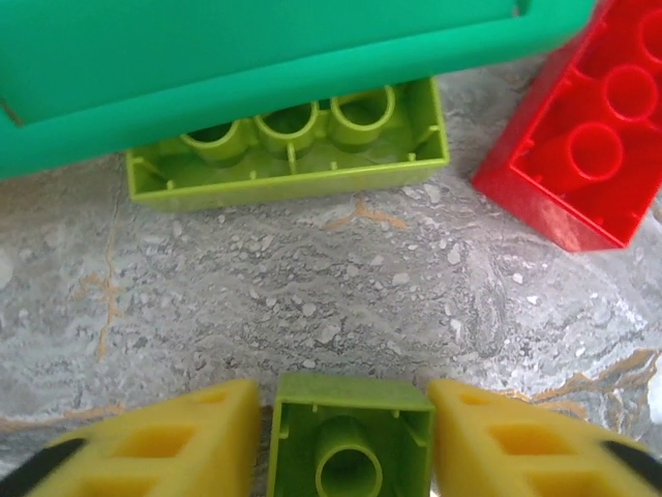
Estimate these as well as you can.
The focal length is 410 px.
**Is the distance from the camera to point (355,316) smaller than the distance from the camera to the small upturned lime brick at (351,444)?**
No.

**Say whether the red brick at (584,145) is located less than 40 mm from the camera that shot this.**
No.

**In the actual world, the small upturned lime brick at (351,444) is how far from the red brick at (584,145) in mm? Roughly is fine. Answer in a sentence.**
The segment joining the small upturned lime brick at (351,444) and the red brick at (584,145) has a length of 81 mm.

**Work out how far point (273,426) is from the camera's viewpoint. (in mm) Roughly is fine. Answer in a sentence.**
The z-distance from the camera to point (273,426) is 77 mm.

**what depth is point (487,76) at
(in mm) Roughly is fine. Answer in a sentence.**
The depth of point (487,76) is 109 mm.

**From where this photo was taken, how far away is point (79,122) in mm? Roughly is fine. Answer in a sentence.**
Seen from the camera, point (79,122) lies at a depth of 66 mm.

